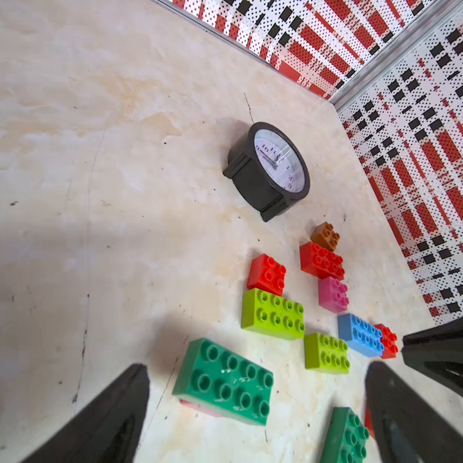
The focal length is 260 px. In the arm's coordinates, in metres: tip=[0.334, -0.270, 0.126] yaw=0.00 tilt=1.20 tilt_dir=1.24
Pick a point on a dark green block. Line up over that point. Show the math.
Dark green block: pixel (225, 383)
Going straight down, the gripper lands at: (143, 397)
Error right in the picture ≈ 0.034 m
Error up in the picture ≈ 0.006 m
Picture right, in the arm's axes = (cos(yaw), sin(yaw)) = (cos(0.00), sin(0.00)) = (1.000, 0.000)
Picture up, in the arm's axes = (-sin(yaw), cos(yaw)) = (0.000, 1.000)
Move = error right × picture right + error up × picture up = 0.034 × (1.000, 0.000) + 0.006 × (0.000, 1.000) = (0.034, 0.006) m
Target = tip + move = (0.334, -0.270) + (0.034, 0.006) = (0.368, -0.264) m
Length of the move = √(0.034² + 0.006²) = 0.035 m
Lined up before moving (within 0.02 m)? 0.035 ≥ 0.02, so no
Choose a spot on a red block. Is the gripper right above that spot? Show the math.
Red block: pixel (266, 278)
Going straight down, the gripper lands at: (143, 397)
Error right in the picture ≈ 0.086 m
Error up in the picture ≈ 0.093 m
Picture right, in the arm's axes = (cos(yaw), sin(yaw)) = (cos(0.00), sin(0.00)) = (1.000, 0.000)
Picture up, in the arm's axes = (-sin(yaw), cos(yaw)) = (0.000, 1.000)
Move = error right × picture right + error up × picture up = 0.086 × (1.000, 0.000) + 0.093 × (0.000, 1.000) = (0.086, 0.093) m
Target = tip + move = (0.334, -0.270) + (0.086, 0.093) = (0.420, -0.177) m
Length of the move = √(0.086² + 0.093²) = 0.127 m
Lined up (within 0.02 m)? 0.127 ≥ 0.02, so no
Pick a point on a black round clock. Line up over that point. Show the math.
Black round clock: pixel (261, 182)
Going straight down, the gripper lands at: (143, 397)
Error right in the picture ≈ 0.070 m
Error up in the picture ≈ 0.193 m
Picture right, in the arm's axes = (cos(yaw), sin(yaw)) = (cos(0.00), sin(0.00)) = (1.000, 0.000)
Picture up, in the arm's axes = (-sin(yaw), cos(yaw)) = (0.000, 1.000)
Move = error right × picture right + error up × picture up = 0.070 × (1.000, 0.000) + 0.193 × (0.000, 1.000) = (0.070, 0.193) m
Target = tip + move = (0.334, -0.270) + (0.070, 0.193) = (0.404, -0.077) m
Length of the move = √(0.070² + 0.193²) = 0.205 m
Lined up before moving (within 0.02 m)? 0.205 ≥ 0.02, so no
